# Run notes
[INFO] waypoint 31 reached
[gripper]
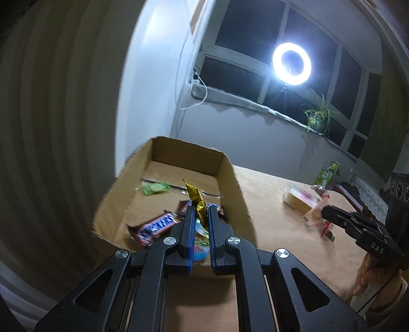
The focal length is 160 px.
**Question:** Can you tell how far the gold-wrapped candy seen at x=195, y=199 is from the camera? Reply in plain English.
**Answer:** Looks like 13.0 cm.

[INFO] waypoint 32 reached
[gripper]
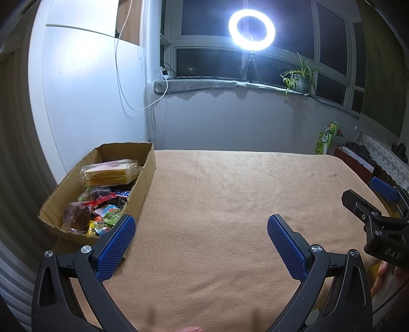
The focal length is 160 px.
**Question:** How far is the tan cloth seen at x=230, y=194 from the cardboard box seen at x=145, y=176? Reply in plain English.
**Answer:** Around 16.7 cm, point to point.

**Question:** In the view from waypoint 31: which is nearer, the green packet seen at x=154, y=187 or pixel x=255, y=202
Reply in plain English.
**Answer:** That's the green packet seen at x=154, y=187.

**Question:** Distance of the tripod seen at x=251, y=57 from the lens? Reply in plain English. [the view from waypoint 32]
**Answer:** 68.2 cm.

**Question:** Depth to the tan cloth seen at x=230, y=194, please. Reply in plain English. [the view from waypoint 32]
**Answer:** I'd say 30.5 cm.

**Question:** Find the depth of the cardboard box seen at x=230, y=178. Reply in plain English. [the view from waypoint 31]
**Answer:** The cardboard box seen at x=230, y=178 sits about 28.4 cm away.

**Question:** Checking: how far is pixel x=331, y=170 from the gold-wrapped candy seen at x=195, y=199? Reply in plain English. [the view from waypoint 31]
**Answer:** Approximately 120.9 cm.

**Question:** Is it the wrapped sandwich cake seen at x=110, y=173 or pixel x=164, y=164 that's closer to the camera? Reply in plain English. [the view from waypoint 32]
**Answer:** The wrapped sandwich cake seen at x=110, y=173 is the nearer one.

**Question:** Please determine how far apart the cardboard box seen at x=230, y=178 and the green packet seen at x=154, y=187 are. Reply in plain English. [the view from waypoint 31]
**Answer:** Around 13.7 cm, point to point.

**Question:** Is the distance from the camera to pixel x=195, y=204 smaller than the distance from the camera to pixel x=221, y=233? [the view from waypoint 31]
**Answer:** no

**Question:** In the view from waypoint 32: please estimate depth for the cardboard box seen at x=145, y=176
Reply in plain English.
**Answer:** 28.6 cm, roughly.

